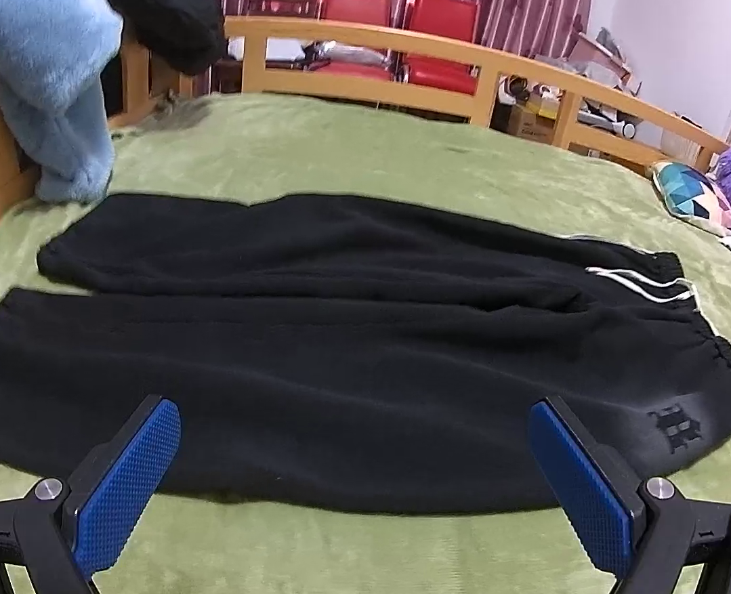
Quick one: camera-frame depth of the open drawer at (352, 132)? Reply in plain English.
This photo doesn't show any open drawer.
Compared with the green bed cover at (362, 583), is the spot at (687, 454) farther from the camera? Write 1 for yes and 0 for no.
1
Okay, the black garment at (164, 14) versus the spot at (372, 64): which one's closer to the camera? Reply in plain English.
The nearer to the camera, of the black garment at (164, 14) and the spot at (372, 64), is the black garment at (164, 14).
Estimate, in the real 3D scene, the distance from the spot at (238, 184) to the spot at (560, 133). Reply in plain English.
distance from the spot at (238, 184) to the spot at (560, 133) is roughly 97 centimetres
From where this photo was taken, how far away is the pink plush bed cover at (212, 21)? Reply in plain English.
I can't see the pink plush bed cover here.
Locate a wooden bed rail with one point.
(429, 52)
